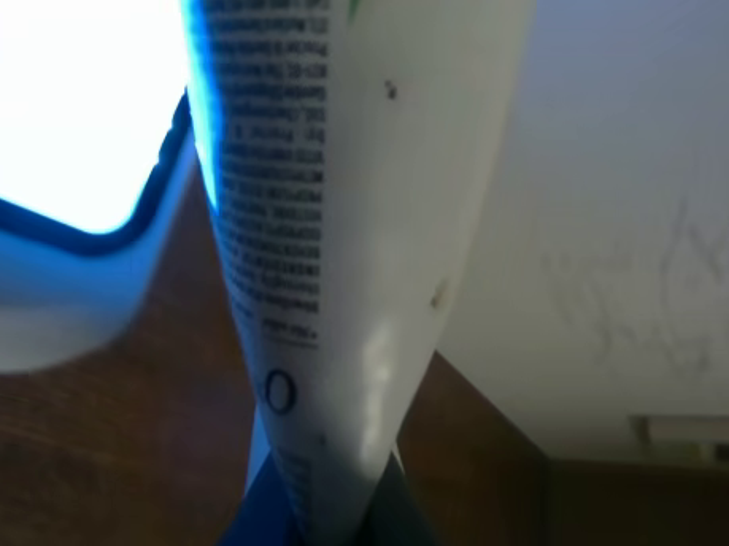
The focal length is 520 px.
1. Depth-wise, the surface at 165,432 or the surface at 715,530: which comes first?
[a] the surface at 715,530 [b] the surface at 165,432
b
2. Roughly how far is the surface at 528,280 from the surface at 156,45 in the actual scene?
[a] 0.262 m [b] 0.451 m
a
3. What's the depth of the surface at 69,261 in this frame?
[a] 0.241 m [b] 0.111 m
b
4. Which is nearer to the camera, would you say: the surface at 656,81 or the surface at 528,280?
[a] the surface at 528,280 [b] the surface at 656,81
b
